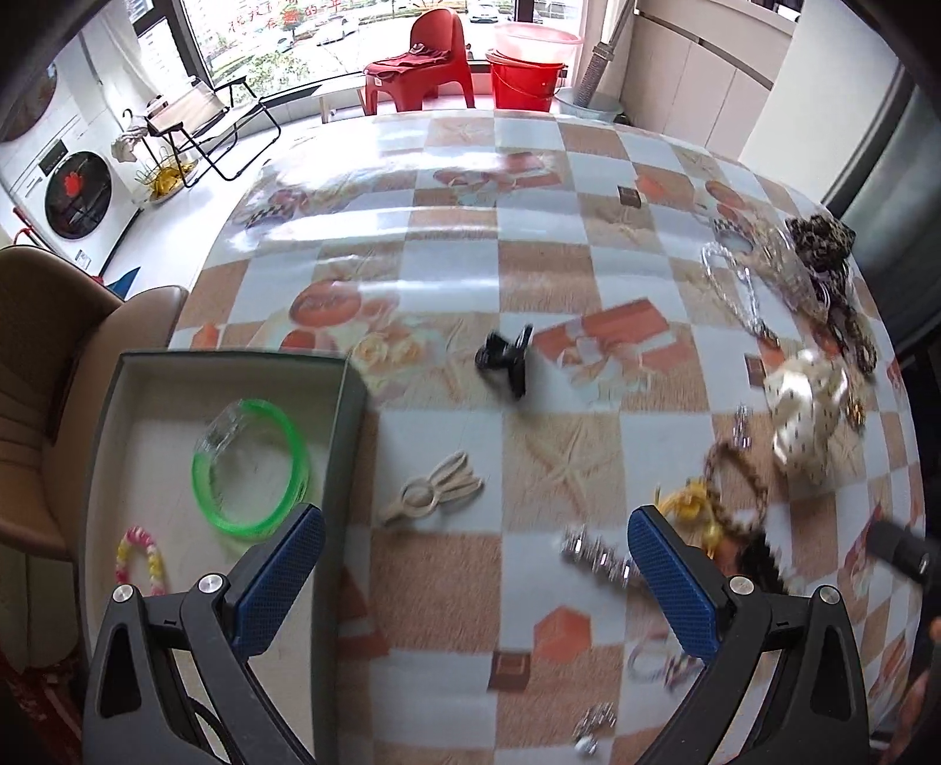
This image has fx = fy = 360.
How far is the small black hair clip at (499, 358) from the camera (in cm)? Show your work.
True size ≈ 2.7 cm
Opposite edges: (475, 356), (524, 362)
Size in the image = sqrt((524 - 475)^2 + (362 - 356)^2) = 49 px
Distance = focal length * true size / size in the image = 360 * 2.7 / 49 = 19.8 cm
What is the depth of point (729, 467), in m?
0.179
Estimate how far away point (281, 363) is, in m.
0.173
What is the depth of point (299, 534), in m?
0.086
